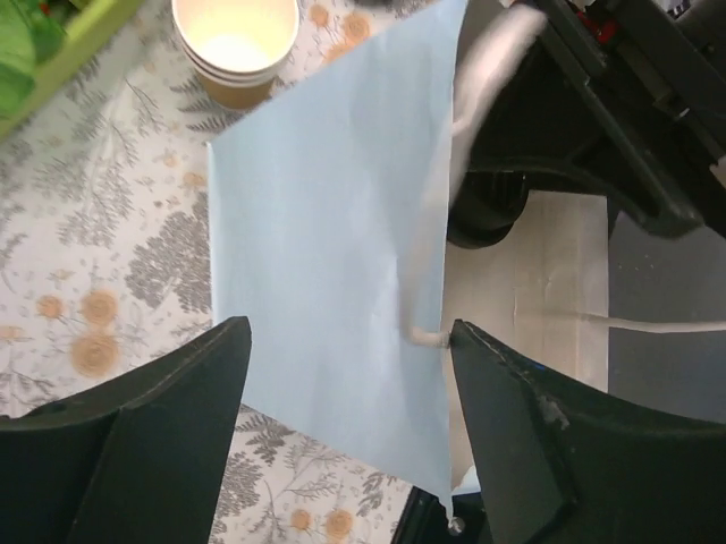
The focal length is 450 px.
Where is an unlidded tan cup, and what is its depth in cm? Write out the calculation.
Location: (238, 42)
Edge pixels: (187, 54), (287, 54)
Apparent size = 287 - 187 = 100 px
Real size ≈ 7.1 cm
Distance from the camera = focal length * real size / apparent size = 450 * 7.1 / 100 = 31.9 cm
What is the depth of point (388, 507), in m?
0.456
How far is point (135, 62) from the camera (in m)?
0.402
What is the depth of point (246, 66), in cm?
31.3
